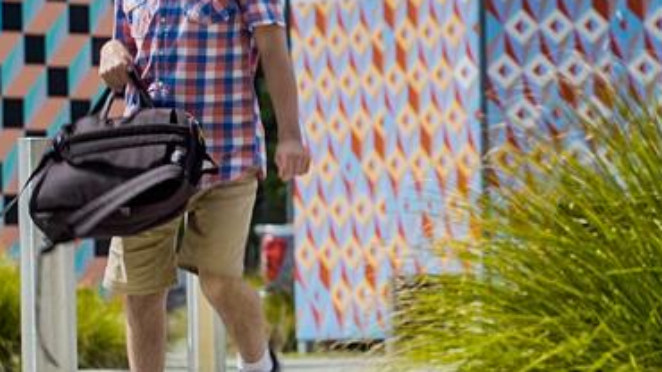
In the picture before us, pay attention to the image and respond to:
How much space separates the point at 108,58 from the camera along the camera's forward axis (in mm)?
6418

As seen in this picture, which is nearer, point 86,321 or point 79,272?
point 86,321

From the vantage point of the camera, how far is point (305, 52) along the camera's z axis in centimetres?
2495

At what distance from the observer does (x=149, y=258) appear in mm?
6538

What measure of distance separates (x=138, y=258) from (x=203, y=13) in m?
0.72

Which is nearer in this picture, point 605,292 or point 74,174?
point 605,292

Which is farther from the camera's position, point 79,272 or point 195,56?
point 79,272

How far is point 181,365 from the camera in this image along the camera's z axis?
1719cm

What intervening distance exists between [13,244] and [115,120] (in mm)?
16443

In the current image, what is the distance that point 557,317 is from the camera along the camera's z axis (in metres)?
4.88

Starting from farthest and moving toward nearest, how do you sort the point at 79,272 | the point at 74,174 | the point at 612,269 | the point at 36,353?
the point at 79,272 > the point at 36,353 > the point at 74,174 > the point at 612,269

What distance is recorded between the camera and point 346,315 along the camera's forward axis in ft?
80.7

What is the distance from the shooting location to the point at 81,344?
16.0 metres

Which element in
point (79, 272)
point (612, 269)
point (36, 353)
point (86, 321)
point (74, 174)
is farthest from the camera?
point (79, 272)

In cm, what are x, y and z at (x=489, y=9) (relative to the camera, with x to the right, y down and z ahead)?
(158, -176, 2301)

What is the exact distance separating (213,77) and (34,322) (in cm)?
180

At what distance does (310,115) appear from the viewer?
2495cm

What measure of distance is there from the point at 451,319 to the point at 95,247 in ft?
63.8

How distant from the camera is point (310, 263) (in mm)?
25046

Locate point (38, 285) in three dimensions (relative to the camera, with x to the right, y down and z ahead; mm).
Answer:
(-972, 330, 7688)

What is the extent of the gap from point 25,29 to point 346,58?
3403 millimetres

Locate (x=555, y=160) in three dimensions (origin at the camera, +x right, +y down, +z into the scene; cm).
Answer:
(50, -6, 515)

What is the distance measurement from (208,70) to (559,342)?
184 cm
